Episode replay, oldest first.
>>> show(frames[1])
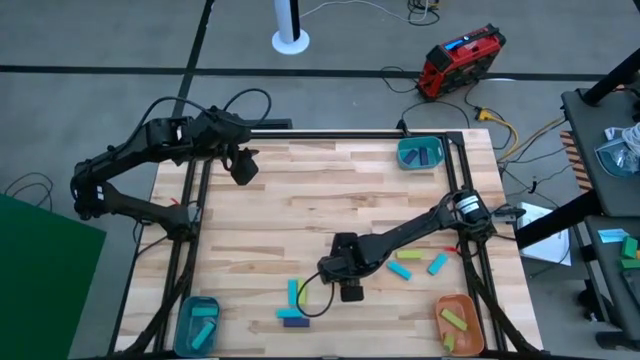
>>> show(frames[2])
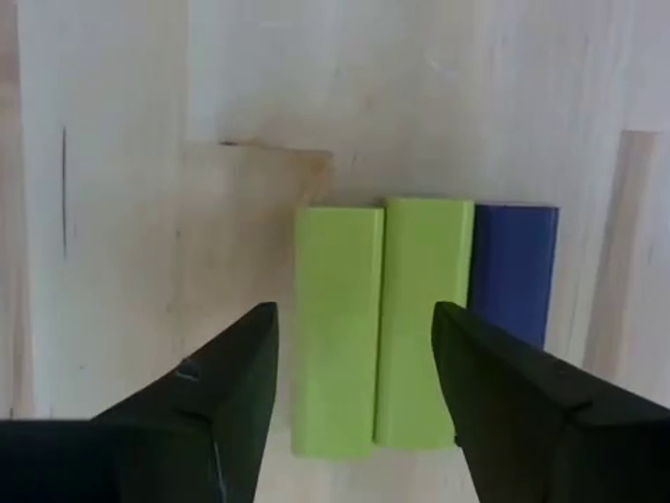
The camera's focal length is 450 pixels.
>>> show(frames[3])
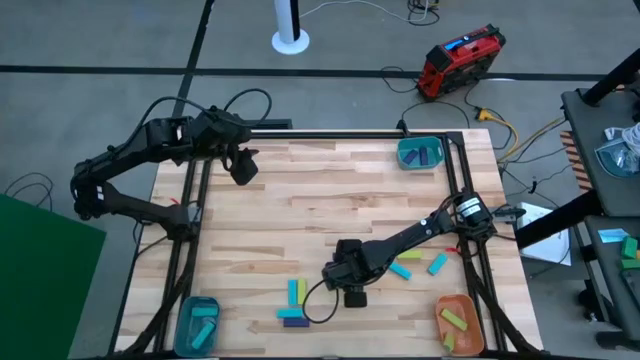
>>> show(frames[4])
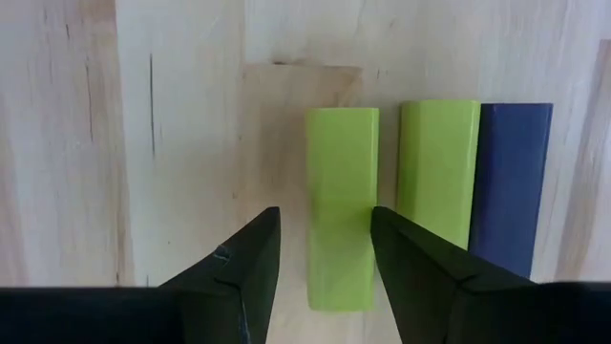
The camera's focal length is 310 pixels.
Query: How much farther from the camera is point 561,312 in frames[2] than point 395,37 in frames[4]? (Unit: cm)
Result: 3.7 centimeters
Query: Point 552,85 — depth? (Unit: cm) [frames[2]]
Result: 13.8 centimeters
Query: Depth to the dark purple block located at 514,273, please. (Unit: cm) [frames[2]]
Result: 13.3 centimeters
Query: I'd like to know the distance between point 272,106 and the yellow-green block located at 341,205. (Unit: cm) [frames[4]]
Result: 4.6 centimeters
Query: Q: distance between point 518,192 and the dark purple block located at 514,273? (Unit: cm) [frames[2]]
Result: 2.7 centimeters
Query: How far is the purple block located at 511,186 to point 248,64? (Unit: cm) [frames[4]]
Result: 10.5 centimeters
